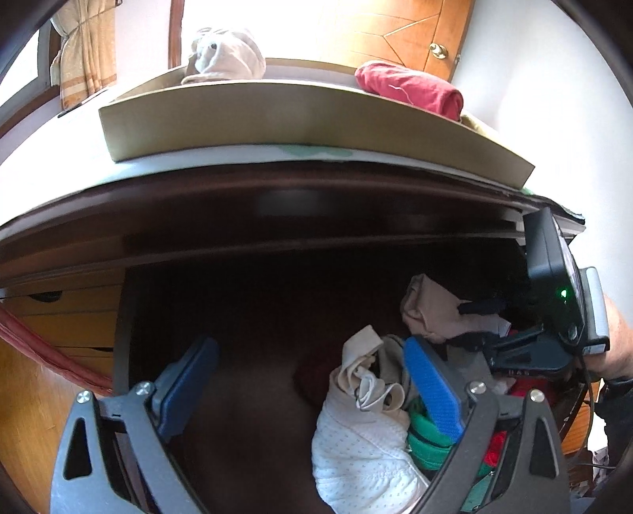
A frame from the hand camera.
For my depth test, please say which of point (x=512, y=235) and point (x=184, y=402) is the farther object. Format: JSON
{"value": "point (x=512, y=235)"}

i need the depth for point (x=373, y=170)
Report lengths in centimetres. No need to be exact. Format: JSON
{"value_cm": 8}

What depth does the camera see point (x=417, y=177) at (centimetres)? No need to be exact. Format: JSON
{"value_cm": 9}

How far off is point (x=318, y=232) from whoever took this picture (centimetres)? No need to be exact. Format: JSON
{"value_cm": 10}

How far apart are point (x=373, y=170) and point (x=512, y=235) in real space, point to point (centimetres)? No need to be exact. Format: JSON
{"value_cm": 16}

